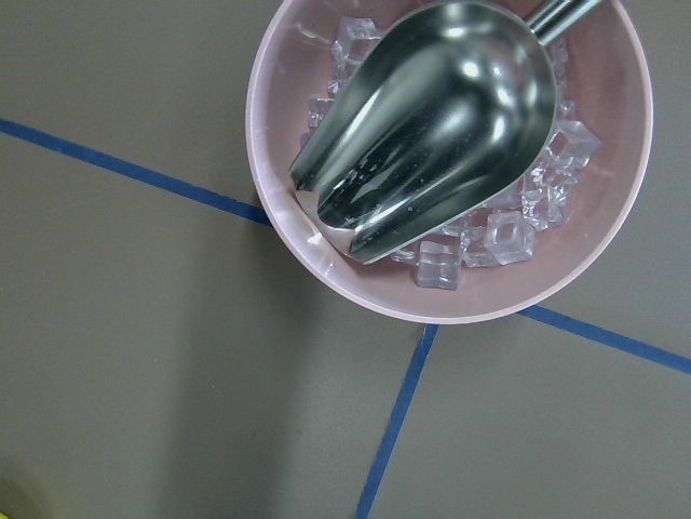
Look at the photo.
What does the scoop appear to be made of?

Shiny metal

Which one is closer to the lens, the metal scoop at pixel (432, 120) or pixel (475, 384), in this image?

metal scoop at pixel (432, 120)

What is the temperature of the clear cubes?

The photo can't show how warm or cold the cubes are, so I can't tell.

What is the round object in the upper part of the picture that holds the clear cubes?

A pink bowl

